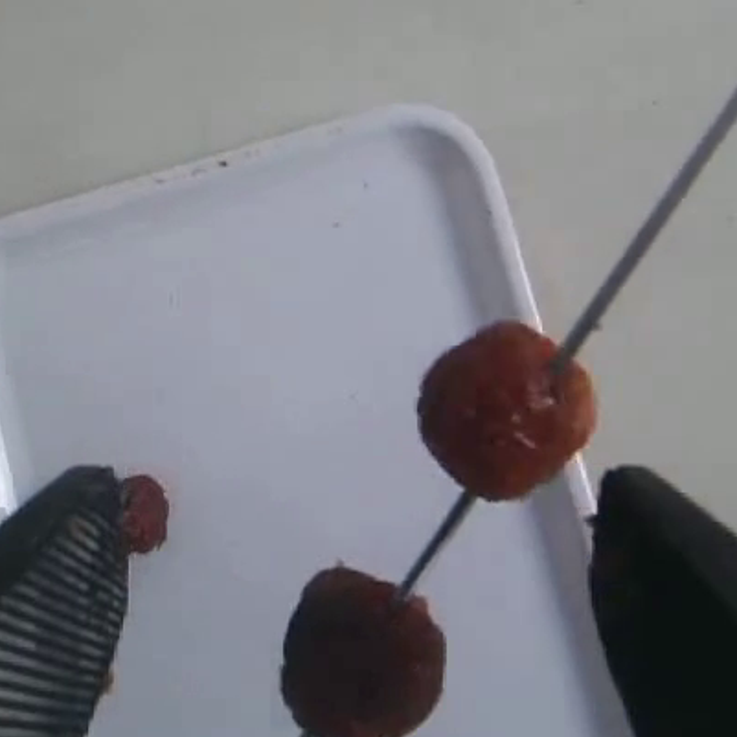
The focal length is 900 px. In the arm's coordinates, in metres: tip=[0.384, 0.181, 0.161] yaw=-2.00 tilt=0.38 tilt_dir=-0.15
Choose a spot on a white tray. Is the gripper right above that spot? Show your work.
White tray: at (221, 326)
Where the gripper would land: (408, 390)
Offset right in the image ≈ -0.063 m
Offset up in the image ≈ 0.020 m
Image right, in the arm's axes = (cos(yaw), sin(yaw)) = (cos(-2.00), sin(-2.00)) = (-0.416, -0.909)
Image up, in the arm's axes = (-sin(yaw), cos(yaw)) = (0.909, -0.416)
Move = offset right × image right + offset up × image up = -0.063 × (-0.416, -0.909) + 0.020 × (0.909, -0.416) = (0.044, 0.049) m
New position = tip + move = (0.384, 0.181) + (0.044, 0.049) = (0.428, 0.230) m
Length of the move = √(0.044² + 0.049²) = 0.066 m
Lined up (within 0.02 m)? 0.066 ≥ 0.02, so no
